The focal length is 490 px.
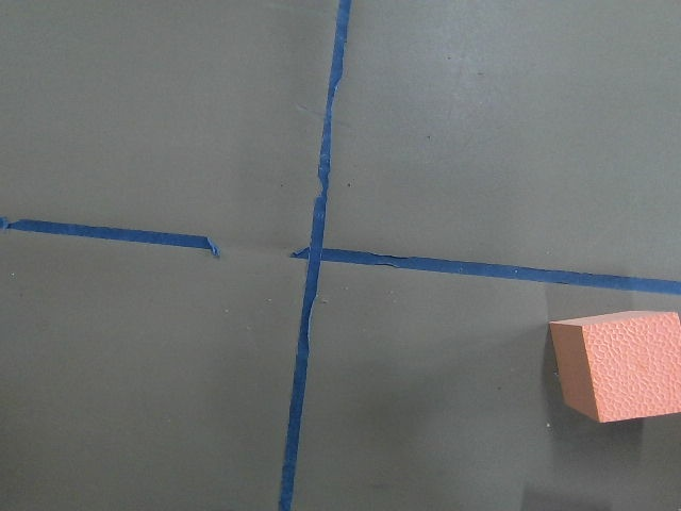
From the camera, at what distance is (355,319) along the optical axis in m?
0.383

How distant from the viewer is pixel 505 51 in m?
0.390

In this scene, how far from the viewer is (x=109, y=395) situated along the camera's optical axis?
39.6 centimetres

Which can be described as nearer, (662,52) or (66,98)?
(662,52)

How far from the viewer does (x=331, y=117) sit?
40.0 centimetres

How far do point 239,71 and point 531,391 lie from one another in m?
0.343

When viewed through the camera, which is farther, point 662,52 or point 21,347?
point 21,347

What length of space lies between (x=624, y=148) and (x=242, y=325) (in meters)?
0.325

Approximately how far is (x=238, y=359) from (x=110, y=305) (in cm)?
11.7

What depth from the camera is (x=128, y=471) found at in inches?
15.30

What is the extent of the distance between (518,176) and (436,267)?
0.095 metres

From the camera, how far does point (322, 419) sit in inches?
14.89

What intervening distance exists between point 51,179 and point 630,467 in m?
0.509

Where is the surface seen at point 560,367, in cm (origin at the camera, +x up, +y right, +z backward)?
(-8.3, 15.9, -35.9)

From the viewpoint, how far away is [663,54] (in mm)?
378

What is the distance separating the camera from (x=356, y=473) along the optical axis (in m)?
0.372

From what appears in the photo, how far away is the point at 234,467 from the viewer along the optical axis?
381mm

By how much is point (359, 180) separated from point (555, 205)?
0.152 meters

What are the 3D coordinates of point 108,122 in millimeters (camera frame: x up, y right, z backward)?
(111, -199, -418)

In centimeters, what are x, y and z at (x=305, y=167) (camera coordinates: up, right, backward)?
(7.0, -2.9, -39.8)
